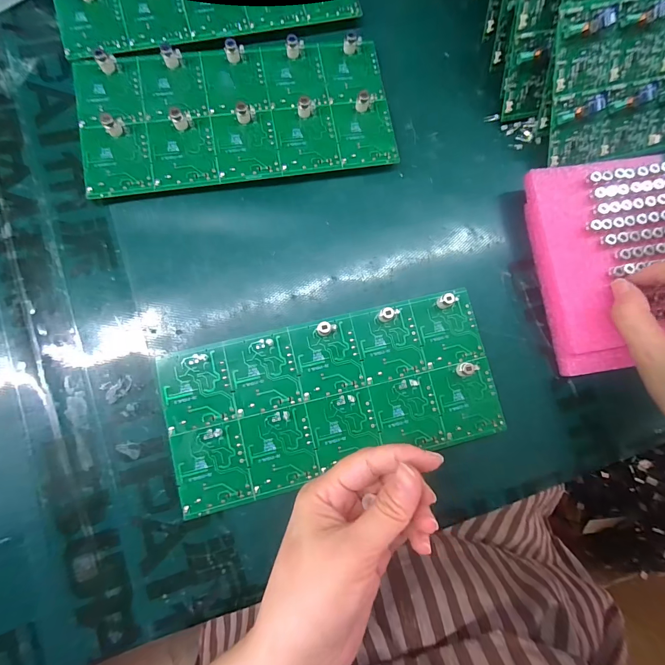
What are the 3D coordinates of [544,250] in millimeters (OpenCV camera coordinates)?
(161, -63, 255)

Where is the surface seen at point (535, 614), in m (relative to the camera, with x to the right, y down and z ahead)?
(0.152, 0.211, 0.251)

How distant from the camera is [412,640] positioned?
0.239 m

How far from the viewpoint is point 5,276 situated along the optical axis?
0.230 m

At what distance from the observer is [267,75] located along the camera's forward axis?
25.9cm

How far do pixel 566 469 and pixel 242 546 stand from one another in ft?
0.805

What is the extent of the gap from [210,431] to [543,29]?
375 millimetres

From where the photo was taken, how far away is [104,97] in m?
0.246

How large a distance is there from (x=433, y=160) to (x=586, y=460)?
268mm

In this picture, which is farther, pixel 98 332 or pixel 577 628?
pixel 577 628

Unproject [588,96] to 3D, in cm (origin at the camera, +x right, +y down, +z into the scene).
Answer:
(19.7, -18.2, 25.9)

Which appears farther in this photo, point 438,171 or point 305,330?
point 438,171

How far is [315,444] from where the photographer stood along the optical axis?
0.229m

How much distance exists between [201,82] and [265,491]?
0.298m

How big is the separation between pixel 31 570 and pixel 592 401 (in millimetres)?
407

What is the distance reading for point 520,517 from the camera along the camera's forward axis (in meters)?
0.337

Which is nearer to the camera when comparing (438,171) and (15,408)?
(15,408)

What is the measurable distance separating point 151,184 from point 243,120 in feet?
0.268

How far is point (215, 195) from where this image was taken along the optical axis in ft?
0.824

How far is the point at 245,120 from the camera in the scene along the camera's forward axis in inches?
9.90

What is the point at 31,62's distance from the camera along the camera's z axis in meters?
0.253
